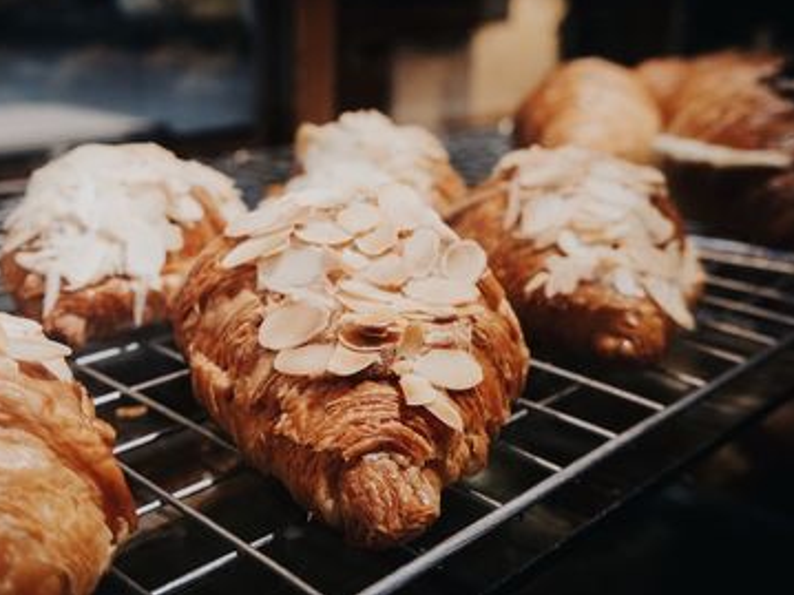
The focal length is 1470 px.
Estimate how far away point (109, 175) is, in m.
0.417
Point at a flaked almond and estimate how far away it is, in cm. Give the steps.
Pixel: (441, 290)
Endpoints: (403, 288), (476, 293)
Apparent span = √((476 − 403)² + (293 − 288)²) = 73 px
Actual span ≈ 1.6 cm
Depth = focal length × actual span / apparent span = 1470 × 1.6 / 73 = 32.2 cm
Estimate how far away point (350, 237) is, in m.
0.341
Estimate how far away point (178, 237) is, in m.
0.407
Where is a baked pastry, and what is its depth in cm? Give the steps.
Pixel: (354, 352)
Endpoints: (248, 215), (447, 481)
Apparent span = √((447 − 248)² + (481 − 215)²) = 332 px
Actual span ≈ 7.3 cm
Depth = focal length × actual span / apparent span = 1470 × 7.3 / 332 = 32.3 cm
